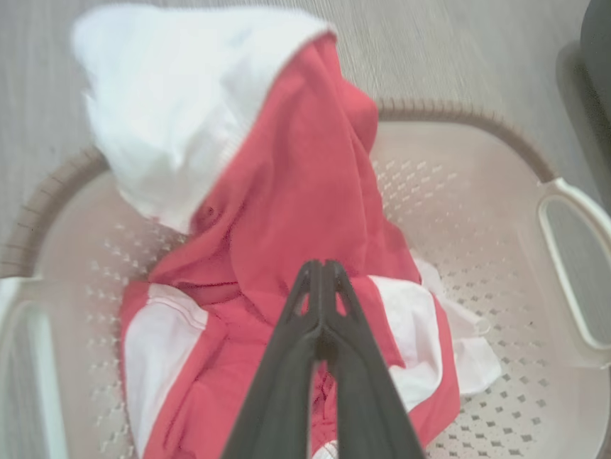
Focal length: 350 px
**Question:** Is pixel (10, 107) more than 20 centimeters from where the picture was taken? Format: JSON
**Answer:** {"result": true}

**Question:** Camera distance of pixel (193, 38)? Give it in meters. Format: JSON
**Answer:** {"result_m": 0.160}

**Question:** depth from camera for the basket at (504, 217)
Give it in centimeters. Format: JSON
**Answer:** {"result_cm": 24.1}

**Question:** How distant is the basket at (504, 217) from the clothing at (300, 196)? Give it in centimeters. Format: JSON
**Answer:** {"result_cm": 15.6}

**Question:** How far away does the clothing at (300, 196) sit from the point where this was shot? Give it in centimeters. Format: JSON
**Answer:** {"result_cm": 19.1}

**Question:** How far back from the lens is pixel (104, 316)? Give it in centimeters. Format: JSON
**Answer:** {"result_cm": 20.3}

